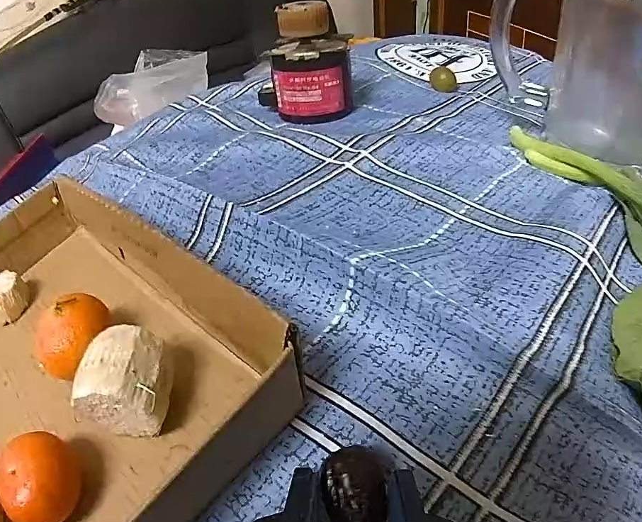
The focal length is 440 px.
Along the optical axis, pixel column 180, row 71 is offset behind pixel column 427, row 42 by 24.5 centimetres.
The dark jar at pixel column 312, row 69 and pixel column 151, row 485 sit about 26.6 centimetres from each other.
In the real scene, the tray at pixel column 277, row 367 and the dark date at pixel column 352, row 498 are separated by 4.0 centimetres, point to point.
Judging by eye, the dark date at pixel column 352, row 498 is 10.1 centimetres from the camera.
Judging by eye, the dark jar at pixel column 312, row 69 is 28.3 centimetres from the camera.
